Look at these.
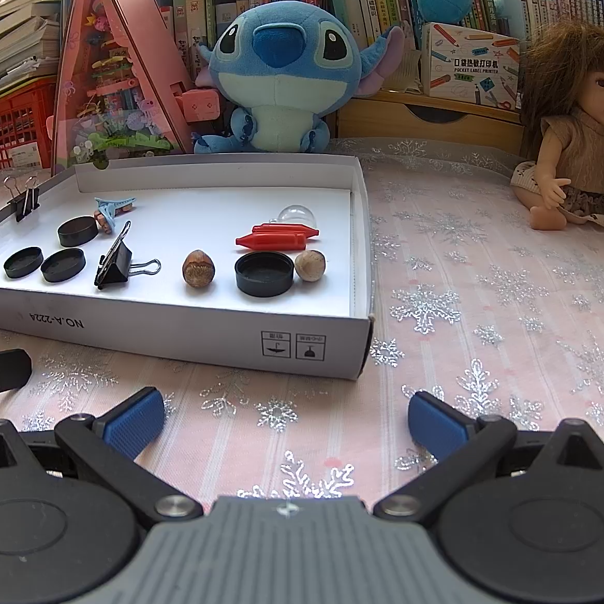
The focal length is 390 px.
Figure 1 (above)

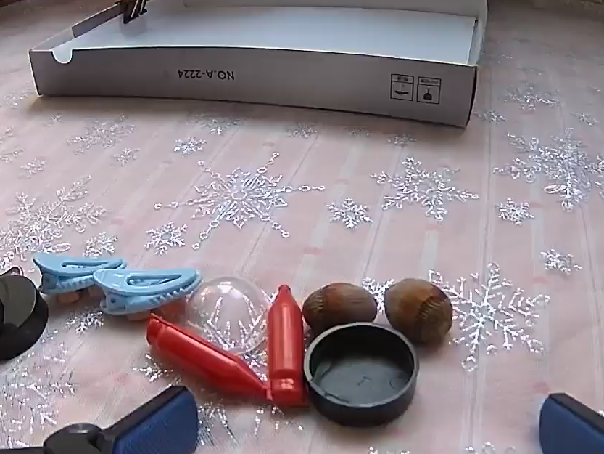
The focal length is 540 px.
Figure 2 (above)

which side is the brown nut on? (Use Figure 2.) Right.
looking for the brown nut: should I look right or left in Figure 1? Left.
